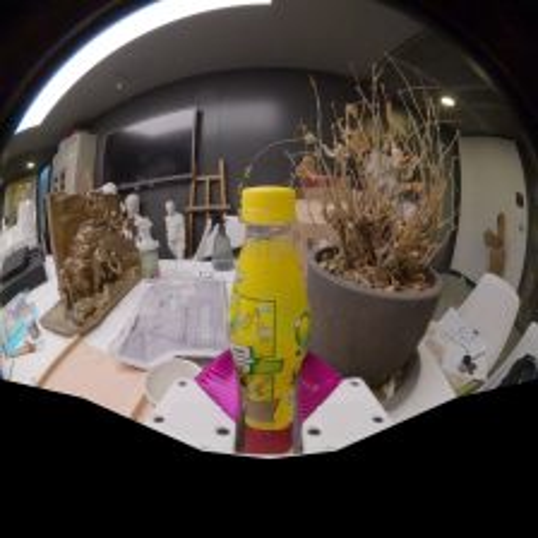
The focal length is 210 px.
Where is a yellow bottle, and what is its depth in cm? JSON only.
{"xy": [270, 311], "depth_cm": 10.6}
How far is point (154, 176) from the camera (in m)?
2.059
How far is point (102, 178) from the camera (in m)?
2.038
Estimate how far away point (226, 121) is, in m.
1.913
